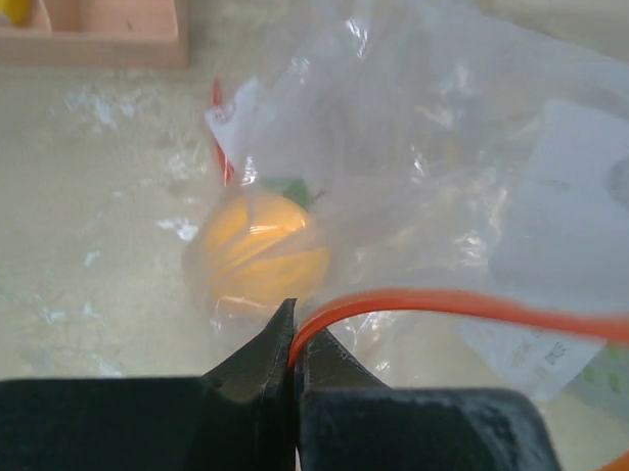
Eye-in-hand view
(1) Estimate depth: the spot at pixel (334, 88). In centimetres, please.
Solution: 33.6 centimetres
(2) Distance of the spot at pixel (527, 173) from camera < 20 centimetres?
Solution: No
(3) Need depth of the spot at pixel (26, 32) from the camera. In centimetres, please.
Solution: 26.8 centimetres
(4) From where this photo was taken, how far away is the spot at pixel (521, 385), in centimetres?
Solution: 32.7 centimetres
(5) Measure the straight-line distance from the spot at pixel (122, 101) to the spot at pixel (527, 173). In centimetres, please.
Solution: 34.1 centimetres
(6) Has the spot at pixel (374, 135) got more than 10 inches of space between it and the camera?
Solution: Yes
